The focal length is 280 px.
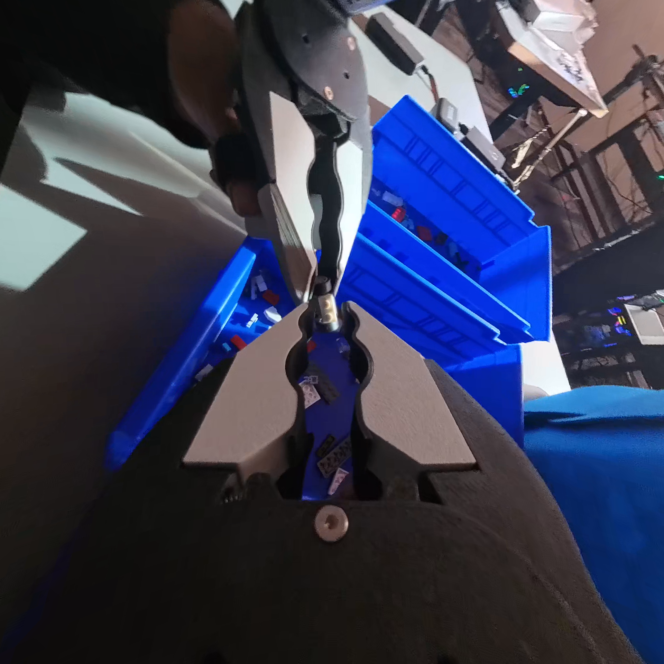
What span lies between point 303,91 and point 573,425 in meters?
0.32

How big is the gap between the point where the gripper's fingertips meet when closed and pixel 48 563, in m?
0.24

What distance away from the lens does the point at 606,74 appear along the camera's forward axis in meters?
2.99

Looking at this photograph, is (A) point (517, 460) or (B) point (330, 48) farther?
(B) point (330, 48)

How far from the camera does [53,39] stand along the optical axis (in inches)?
6.90

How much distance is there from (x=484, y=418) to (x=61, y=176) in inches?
14.30

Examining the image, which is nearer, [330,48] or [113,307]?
[330,48]

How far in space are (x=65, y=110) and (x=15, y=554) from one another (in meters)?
0.36

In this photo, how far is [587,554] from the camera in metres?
0.20

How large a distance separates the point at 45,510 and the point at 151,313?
0.15 m

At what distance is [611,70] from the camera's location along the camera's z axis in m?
2.94

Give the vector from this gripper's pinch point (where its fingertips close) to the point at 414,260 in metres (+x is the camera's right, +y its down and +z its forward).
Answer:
(0.088, -0.060, 0.140)

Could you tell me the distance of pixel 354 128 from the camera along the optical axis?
6.66 inches

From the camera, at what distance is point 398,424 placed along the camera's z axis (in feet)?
0.24

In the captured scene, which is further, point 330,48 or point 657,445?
point 657,445

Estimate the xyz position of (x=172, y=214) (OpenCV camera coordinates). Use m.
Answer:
(-0.159, -0.117, 0.278)

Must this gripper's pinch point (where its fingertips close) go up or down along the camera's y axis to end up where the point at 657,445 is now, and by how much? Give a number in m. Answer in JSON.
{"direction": "down", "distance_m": 0.090}

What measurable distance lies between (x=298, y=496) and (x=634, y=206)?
3.75 m

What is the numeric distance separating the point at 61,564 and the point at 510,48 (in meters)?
1.63

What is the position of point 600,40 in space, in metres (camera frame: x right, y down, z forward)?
(2.891, -3.137, 3.003)

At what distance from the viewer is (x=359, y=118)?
0.544 feet

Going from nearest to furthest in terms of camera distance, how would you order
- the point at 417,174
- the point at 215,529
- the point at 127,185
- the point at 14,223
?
the point at 215,529, the point at 14,223, the point at 127,185, the point at 417,174

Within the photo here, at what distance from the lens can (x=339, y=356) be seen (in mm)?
308

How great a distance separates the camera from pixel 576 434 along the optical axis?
0.23m

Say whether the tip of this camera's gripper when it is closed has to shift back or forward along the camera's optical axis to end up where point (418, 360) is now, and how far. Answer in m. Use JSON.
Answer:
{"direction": "back", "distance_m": 0.057}

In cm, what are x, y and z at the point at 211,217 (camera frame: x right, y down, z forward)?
(-12.8, -12.2, 29.5)

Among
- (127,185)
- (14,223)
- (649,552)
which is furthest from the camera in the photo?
(127,185)
